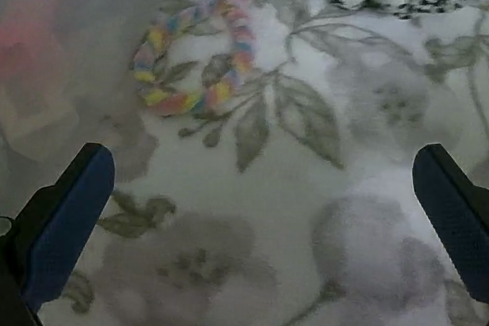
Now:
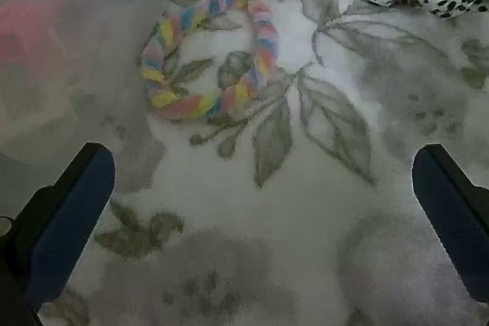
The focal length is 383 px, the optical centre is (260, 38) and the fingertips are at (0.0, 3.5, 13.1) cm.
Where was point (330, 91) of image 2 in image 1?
[302, 87]
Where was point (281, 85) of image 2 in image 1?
[258, 82]
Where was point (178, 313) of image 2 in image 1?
[172, 287]
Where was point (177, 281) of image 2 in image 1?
[171, 258]
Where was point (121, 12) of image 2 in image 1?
[114, 21]
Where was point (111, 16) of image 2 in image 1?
[105, 25]
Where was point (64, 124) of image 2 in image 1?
[67, 122]
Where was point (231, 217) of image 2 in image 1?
[217, 199]
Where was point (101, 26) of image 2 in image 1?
[96, 34]
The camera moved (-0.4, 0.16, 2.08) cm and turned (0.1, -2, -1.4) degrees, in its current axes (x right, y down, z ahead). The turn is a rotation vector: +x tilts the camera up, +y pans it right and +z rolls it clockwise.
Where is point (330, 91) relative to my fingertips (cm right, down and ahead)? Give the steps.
In image 1: (302, 87)
Lens distortion: small
Without the rotation = (302, 87) rotated by (-0.1, 2, 1.4) degrees = (314, 89)
Shift in x = 314 - 330 = -16 px
Pixels from centre = 314 - 260 = 54 px
Depth = (focal length * move right - pixels from centre * move ahead) / shift = (383 * (-0.4) - 54 * 2.08) / (-16) = (-153.2 - 112.32) / (-16) = -265.52 / (-16) = 16.6 cm
Right of the camera = (x - centre x) * depth / focal length = (330 - 260) * 16.6 / 383 = 3.0 cm
Down from the camera = (y - centre y) * depth / focal length = (91 - 38) * 16.6 / 383 = 2.3 cm
From the fingertips = (right, down, depth) - fingertips = (3.0, 2.3, 16.6) - (0.0, 3.5, 13.1) = (3.0, -1.2, 3.5) cm
Would closing now pinch that exact spot? no
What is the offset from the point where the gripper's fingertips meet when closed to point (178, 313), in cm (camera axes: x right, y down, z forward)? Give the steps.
In image 1: (172, 287)
Lens distortion: too large to triangulate
Depth by eye: about 11.1 cm
Right of the camera: about -3.0 cm
Down from the camera: about 10.0 cm
From the fingertips = (right, down, depth) - fingertips = (-3.0, 10.0, 11.1) - (0.0, 3.5, 13.1) = (-3.0, 6.5, -2.0) cm
Would closing now pinch that exact spot? no
